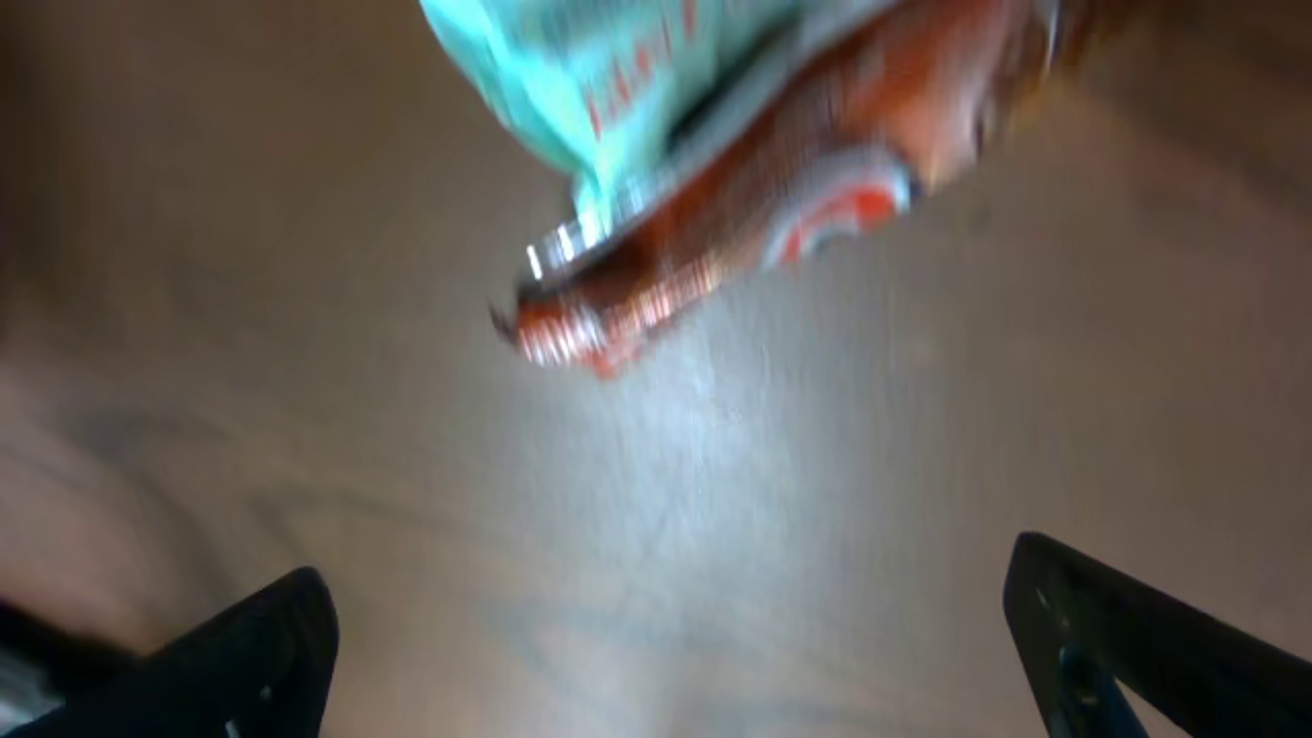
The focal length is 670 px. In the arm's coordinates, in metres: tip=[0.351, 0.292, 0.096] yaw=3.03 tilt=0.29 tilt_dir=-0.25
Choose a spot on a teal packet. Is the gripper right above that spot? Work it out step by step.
Teal packet: at (589, 70)
Spot straight below the gripper: (758, 355)
Error right in the image ≈ -0.032 m
Error up in the image ≈ 0.072 m
Image right, in the arm's axes = (cos(yaw), sin(yaw)) = (cos(3.03), sin(3.03)) = (-0.994, 0.111)
Image up, in the arm's axes = (-sin(yaw), cos(yaw)) = (-0.111, -0.994)
Move = error right × image right + error up × image up = -0.032 × (-0.994, 0.111) + 0.072 × (-0.111, -0.994) = (0.024, -0.075) m
Goal = tip + move = (0.351, 0.292) + (0.024, -0.075) = (0.375, 0.217) m
Length of the move = √(0.024² + (-0.075)²) = 0.079 m
Lined up (within 0.02 m)? 0.079 ≥ 0.02, so no
